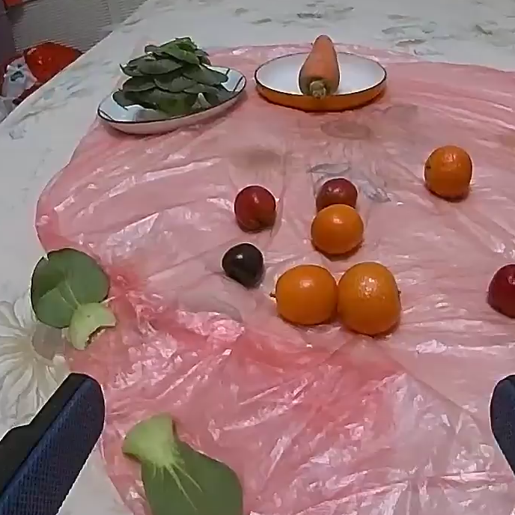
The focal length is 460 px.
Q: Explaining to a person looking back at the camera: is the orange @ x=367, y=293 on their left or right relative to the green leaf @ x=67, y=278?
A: Left.
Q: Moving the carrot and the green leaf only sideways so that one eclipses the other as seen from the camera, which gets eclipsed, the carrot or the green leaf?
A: The carrot.
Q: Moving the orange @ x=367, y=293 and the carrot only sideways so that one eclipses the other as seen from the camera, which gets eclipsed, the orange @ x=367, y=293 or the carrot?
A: The carrot.
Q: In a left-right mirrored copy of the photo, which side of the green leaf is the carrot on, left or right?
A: Left.
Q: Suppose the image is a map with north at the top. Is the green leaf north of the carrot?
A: No.
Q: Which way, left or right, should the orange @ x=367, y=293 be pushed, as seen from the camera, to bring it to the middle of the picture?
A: Left.
